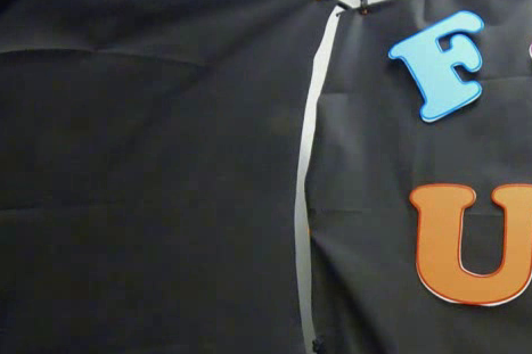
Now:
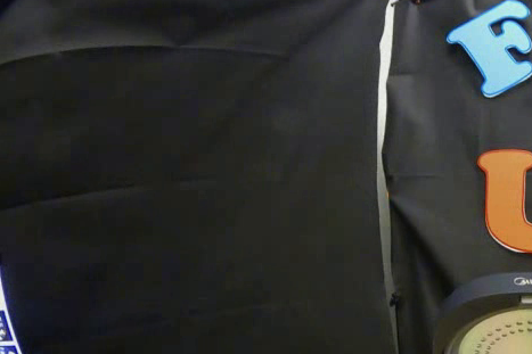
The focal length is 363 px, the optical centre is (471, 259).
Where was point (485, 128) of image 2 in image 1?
[422, 157]
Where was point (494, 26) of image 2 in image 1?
[443, 41]
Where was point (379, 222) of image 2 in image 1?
[297, 261]
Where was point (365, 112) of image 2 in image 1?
[290, 133]
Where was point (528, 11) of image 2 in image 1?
[481, 25]
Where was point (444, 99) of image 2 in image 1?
[379, 123]
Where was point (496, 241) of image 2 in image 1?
[427, 289]
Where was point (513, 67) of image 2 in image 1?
[458, 88]
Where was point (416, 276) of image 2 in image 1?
[339, 322]
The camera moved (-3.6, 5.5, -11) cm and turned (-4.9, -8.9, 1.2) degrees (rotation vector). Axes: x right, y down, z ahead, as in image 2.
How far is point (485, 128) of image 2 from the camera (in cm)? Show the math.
Match in image 1: (422, 157)
Lens distortion: too large to triangulate
Depth by eye ≈ 92.0 cm
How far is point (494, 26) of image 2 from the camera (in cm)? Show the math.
Match in image 1: (443, 41)
Lens distortion: too large to triangulate
Depth by eye ≈ 85.0 cm
